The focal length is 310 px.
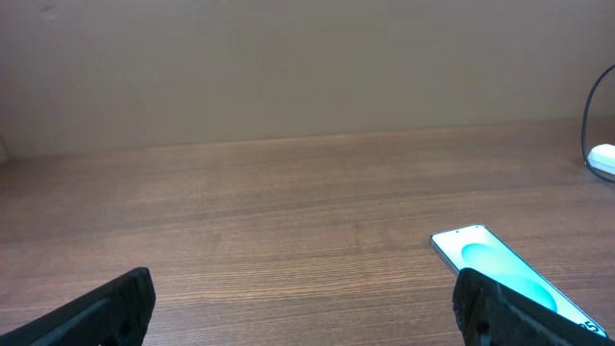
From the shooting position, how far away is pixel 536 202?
1.335 ft

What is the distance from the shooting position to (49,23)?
1.636 ft

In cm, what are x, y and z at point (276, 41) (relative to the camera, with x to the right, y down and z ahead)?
(-5.5, -22.8, 53.6)

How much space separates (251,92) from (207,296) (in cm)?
38.5

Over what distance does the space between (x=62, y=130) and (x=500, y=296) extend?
2.401 feet

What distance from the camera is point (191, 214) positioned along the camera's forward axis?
1.371ft

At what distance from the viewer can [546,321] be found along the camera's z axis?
6.3cm

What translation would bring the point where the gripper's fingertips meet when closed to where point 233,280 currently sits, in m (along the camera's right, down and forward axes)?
(-0.076, 0.075, 0.222)

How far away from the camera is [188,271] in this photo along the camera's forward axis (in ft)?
1.080

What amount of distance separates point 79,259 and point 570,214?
58.8 centimetres

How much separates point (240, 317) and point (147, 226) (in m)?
0.199

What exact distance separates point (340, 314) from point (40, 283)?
12.34 inches

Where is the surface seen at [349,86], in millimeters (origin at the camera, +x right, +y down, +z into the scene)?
(77, -165, 583)

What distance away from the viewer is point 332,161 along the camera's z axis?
528 mm

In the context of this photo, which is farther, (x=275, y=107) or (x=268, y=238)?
(x=275, y=107)

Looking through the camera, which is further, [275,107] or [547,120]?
[547,120]

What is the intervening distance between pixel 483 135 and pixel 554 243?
0.306 metres

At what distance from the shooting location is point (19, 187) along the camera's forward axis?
50.1 cm

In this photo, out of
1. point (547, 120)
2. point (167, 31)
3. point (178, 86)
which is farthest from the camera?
point (547, 120)

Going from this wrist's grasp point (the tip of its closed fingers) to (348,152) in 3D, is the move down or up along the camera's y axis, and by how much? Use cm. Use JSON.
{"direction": "up", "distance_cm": 7.2}

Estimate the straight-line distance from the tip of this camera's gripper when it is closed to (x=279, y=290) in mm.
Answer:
224

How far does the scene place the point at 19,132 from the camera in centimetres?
58.0

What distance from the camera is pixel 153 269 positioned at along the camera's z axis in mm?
334

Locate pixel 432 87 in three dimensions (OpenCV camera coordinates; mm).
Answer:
(240, -165, 596)

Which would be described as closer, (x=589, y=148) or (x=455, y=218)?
(x=455, y=218)

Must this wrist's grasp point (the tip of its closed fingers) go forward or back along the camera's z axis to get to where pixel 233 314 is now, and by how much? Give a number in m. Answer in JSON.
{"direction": "forward", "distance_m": 0.187}

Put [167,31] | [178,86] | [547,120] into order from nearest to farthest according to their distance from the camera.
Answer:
[167,31] → [178,86] → [547,120]
